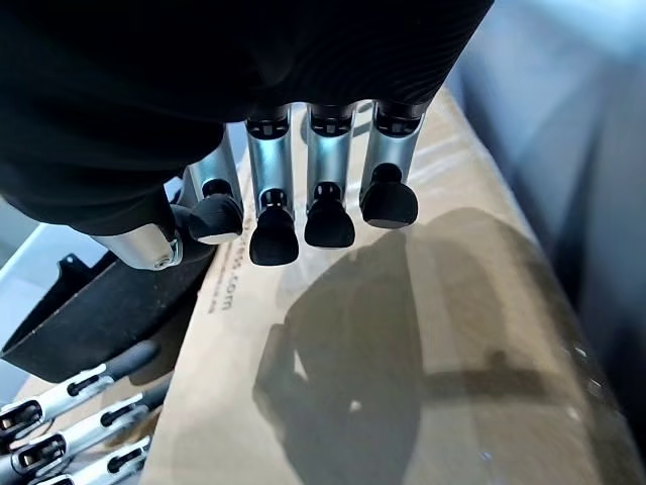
depth of point x=174, y=250
In cm, please. Roughly is fine.

Roughly 11 cm.

I'd like the distance from the camera to point x=624, y=329. In cm, please. Roughly is fine.

Depth: 13 cm.

Depth estimate for point x=445, y=300, please. In cm, please. Roughly is fine.

That's 12 cm.

What's the distance to point x=308, y=445 from the camera position (cm)? Roughly is fine.

11 cm or so.

